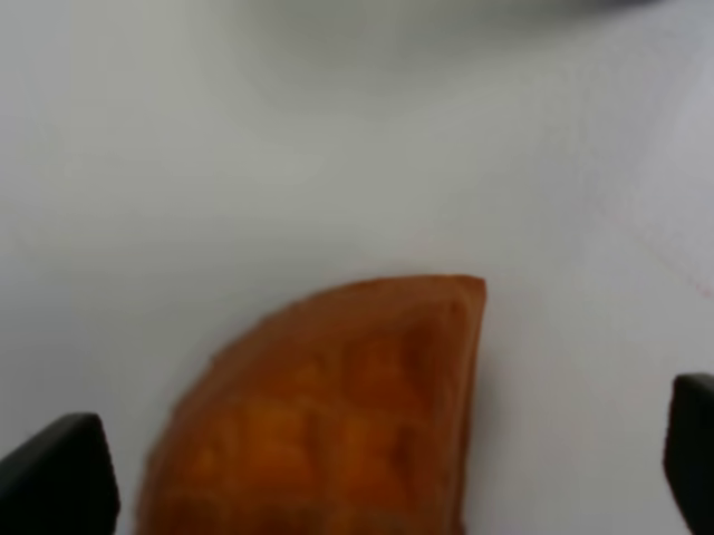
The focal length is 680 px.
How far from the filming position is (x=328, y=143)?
0.551ft

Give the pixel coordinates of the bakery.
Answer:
[335,422]

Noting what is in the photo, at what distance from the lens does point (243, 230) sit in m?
0.17

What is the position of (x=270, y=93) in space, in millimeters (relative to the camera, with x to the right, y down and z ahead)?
(-21, -42, 169)

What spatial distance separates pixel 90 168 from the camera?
0.17 meters

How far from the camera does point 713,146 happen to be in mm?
153

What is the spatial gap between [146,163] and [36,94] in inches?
1.34

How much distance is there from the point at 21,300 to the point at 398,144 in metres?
0.11

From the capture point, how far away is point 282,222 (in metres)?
0.17

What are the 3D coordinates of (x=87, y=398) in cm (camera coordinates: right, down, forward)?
(-6.9, 3.5, 17.7)

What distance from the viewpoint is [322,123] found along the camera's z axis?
0.17 m

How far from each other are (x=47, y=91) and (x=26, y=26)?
1.8 cm

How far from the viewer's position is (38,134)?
0.578 ft

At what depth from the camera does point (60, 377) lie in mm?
178

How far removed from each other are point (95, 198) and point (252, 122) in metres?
0.04
